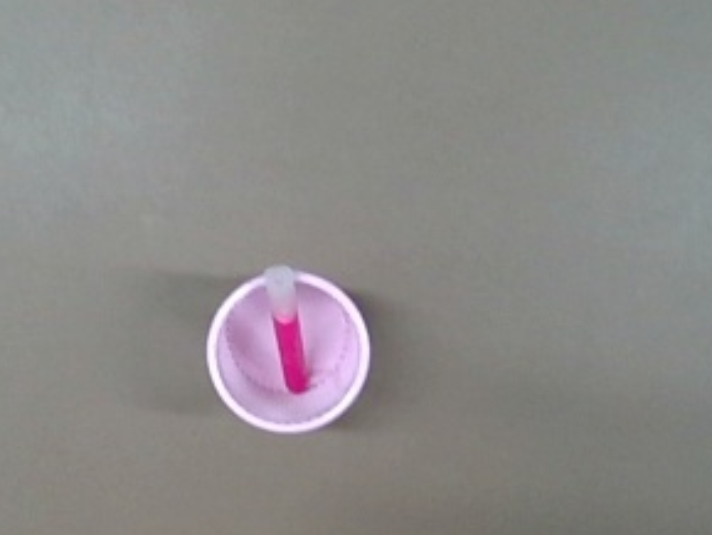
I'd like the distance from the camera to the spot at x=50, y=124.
Roughly 61 centimetres.

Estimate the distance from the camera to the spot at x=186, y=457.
Somewhere near 63 centimetres.

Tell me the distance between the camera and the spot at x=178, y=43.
Roughly 62 centimetres from the viewpoint.

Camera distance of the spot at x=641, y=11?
The camera is 64 centimetres from the spot at x=641, y=11.

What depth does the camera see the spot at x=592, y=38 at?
It's 64 centimetres away.

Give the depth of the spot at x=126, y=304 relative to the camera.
About 62 centimetres from the camera.

